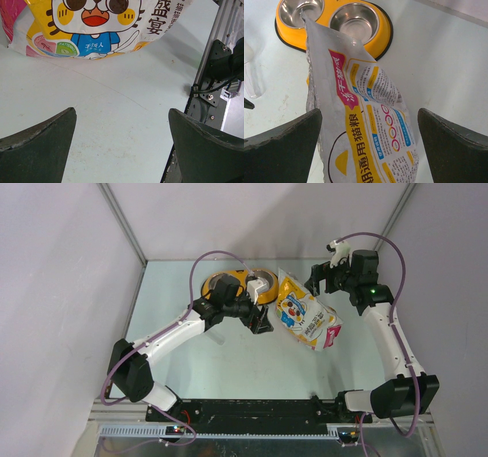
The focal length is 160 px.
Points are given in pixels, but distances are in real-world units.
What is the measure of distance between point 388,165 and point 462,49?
38.8 cm

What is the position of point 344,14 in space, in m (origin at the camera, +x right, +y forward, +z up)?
(-0.062, 0.474, 0.222)

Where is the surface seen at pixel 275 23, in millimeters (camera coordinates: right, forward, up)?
(-291, 528, 219)

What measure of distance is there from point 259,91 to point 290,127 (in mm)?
463

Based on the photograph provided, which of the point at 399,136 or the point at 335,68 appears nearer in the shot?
the point at 335,68

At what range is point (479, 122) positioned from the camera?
0.391m

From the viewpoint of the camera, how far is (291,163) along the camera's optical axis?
0.095 metres

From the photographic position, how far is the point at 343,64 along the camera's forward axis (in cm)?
23.8

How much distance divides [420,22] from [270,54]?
0.459 m

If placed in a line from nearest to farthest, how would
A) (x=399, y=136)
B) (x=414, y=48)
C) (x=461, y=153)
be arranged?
(x=461, y=153)
(x=399, y=136)
(x=414, y=48)

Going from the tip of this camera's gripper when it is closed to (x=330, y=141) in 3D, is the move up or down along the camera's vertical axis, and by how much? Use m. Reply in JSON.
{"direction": "down", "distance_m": 0.031}

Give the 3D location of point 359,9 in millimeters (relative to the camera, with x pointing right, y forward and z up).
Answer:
(-19, 467, 234)

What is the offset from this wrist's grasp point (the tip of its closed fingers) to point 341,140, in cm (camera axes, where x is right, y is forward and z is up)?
(-2.9, 2.8, -3.5)

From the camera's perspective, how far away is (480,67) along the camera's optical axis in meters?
0.422

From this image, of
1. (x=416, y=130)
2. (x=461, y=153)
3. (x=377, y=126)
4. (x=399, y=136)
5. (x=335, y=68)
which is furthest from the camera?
(x=416, y=130)

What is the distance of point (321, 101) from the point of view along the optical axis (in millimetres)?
168

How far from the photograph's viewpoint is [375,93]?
28.0cm

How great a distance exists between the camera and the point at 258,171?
68mm

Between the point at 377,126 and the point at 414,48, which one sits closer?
the point at 377,126

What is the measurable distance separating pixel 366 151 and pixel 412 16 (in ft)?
1.410

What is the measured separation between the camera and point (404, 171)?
0.755 feet

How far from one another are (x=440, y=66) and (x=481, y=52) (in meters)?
0.117

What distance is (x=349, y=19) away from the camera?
48.6 cm

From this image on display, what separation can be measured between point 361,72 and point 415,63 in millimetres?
246

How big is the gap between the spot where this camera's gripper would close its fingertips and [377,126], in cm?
9.3

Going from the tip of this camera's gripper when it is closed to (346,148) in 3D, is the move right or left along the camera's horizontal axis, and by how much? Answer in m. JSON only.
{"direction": "left", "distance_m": 0.024}
